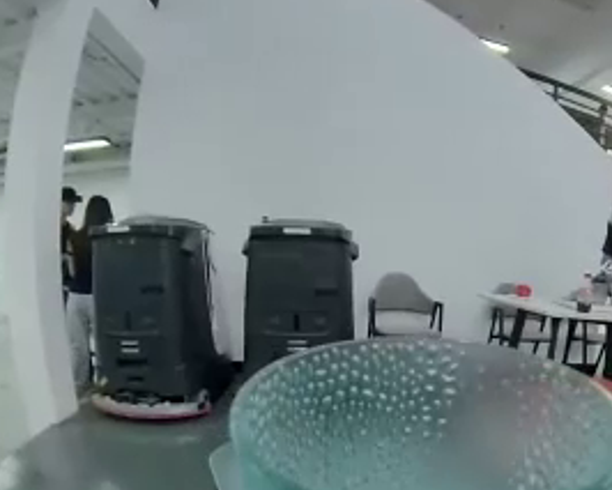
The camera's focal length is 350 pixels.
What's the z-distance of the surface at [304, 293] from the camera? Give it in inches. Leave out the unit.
69.0
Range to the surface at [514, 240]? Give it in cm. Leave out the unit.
247.5
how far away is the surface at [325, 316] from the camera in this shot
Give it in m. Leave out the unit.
1.742
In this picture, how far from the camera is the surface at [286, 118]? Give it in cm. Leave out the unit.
255.5
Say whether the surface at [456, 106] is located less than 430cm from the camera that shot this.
Yep.
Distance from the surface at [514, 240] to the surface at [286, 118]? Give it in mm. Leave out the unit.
1941
